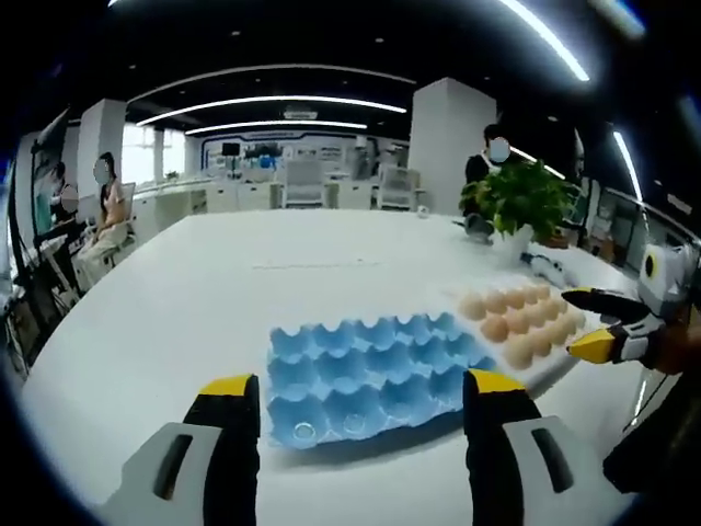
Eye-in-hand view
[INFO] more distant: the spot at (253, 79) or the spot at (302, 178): the spot at (253, 79)
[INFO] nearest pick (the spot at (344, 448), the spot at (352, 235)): the spot at (344, 448)
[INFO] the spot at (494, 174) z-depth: 631 mm
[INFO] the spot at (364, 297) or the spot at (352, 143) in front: the spot at (364, 297)
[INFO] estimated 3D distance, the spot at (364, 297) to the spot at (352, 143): 6598 mm
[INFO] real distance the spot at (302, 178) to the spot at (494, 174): 2114 mm
